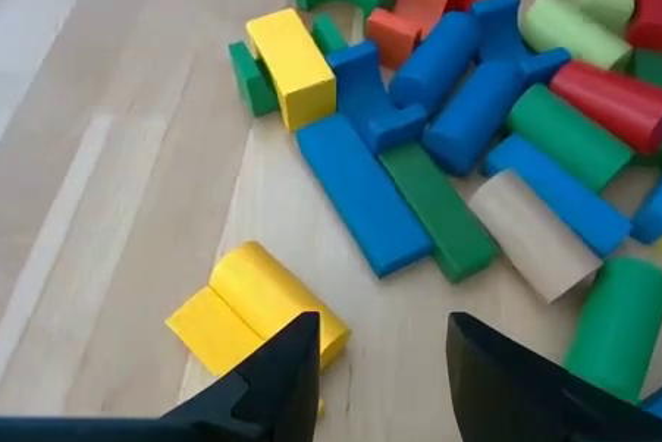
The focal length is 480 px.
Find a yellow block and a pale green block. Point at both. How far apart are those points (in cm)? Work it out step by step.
Yellow block: pixel (281, 38), depth ≈ 26.0 cm
Pale green block: pixel (557, 25), depth ≈ 27.2 cm
Offset across the image ≈ 15.9 cm
Depth offset = 27.2 - 26.0 = 1.2 cm
Distance = √(offset across the image² + depth offset²) = √(15.9² + 1.2²) = 15.9 cm
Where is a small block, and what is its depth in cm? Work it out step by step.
Location: (209, 326)
Opposite edges: (193, 353), (234, 312)
Span in pixels = √((234 - 193)² + (353 - 312)²) = 58 px
True span ≈ 2.4 cm
Depth = focal length × true span / span in pixels = 480 × 2.4 / 58 = 19.9 cm
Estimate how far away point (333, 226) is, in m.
0.244
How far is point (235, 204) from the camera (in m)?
0.250
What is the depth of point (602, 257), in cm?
22.8
